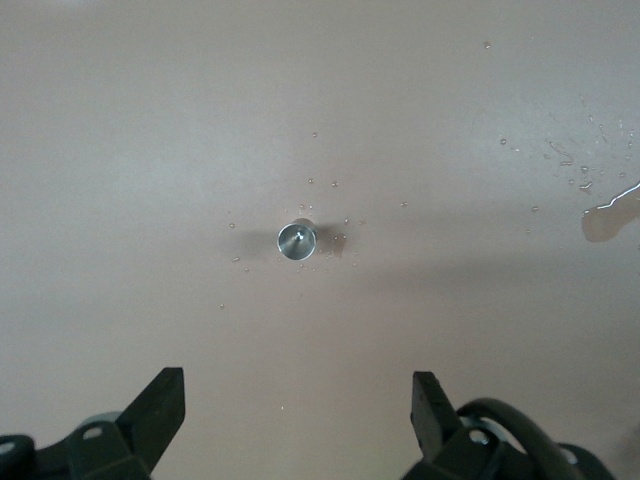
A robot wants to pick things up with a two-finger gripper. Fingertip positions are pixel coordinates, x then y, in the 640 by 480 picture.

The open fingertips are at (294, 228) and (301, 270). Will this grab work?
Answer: No

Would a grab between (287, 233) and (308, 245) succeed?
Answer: No

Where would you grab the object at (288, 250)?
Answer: [[275, 226], [320, 252]]

